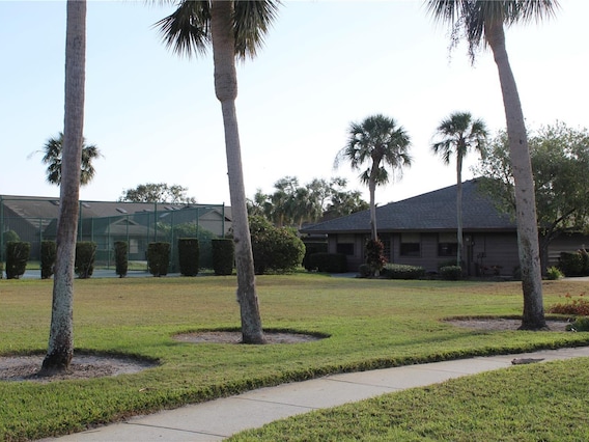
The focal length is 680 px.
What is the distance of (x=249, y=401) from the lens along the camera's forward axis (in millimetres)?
6879

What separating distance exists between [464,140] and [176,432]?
106 feet

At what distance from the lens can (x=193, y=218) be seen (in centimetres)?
3804

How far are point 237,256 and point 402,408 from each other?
561 cm

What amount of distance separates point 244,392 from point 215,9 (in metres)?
6.98

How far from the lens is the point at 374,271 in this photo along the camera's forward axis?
36322 millimetres

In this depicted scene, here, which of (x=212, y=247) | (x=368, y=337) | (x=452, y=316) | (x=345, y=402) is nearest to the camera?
(x=345, y=402)

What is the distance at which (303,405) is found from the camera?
6.66m

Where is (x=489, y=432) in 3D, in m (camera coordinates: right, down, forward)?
(1.56, 1.69, 5.44)

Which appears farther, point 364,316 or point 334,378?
point 364,316

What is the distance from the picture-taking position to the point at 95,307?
17.5 metres

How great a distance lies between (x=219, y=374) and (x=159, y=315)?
791 centimetres

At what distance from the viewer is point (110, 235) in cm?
3775

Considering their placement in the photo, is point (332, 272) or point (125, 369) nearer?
point (125, 369)

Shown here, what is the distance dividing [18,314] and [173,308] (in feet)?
12.9

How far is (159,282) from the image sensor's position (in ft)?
97.2

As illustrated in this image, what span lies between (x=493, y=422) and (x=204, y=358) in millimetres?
4445

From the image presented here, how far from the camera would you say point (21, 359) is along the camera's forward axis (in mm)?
9512

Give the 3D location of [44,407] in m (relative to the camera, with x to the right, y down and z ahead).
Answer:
(-2.33, 1.73, 6.30)

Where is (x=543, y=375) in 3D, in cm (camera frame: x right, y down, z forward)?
(285, 176, 780)

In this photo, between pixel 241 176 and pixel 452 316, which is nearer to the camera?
pixel 241 176

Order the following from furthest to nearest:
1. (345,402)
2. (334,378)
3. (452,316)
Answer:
(452,316)
(334,378)
(345,402)

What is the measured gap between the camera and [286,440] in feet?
17.3
